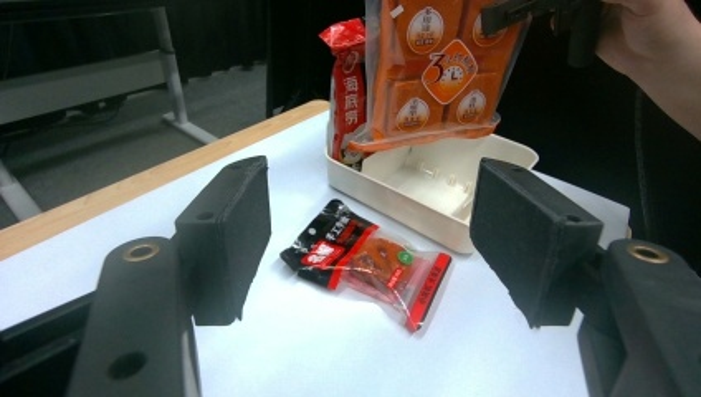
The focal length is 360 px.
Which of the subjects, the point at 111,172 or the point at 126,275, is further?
the point at 111,172

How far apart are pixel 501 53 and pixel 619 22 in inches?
4.41

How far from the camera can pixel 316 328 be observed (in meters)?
0.322

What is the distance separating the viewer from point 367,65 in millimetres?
360

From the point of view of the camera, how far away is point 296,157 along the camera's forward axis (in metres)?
0.544

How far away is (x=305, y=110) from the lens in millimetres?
702

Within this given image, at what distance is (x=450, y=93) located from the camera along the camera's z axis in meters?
0.367

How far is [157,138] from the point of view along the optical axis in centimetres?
180.9

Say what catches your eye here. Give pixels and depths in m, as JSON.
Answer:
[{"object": "bag", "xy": [430, 75], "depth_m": 0.352}, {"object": "tray", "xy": [414, 186], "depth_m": 0.503}, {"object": "slim red packet", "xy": [348, 85], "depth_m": 0.407}]

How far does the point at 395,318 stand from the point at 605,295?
0.288 metres

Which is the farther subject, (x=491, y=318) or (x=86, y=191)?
(x=86, y=191)

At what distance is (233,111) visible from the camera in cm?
210.4

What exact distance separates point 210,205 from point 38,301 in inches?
13.85

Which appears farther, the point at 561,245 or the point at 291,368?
the point at 291,368

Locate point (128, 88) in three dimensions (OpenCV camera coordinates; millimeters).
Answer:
(-1027, -512, 1648)

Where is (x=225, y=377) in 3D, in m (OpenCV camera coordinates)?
(-0.097, 0.140, 0.279)

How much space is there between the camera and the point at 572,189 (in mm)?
545

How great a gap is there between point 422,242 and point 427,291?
3.16 inches
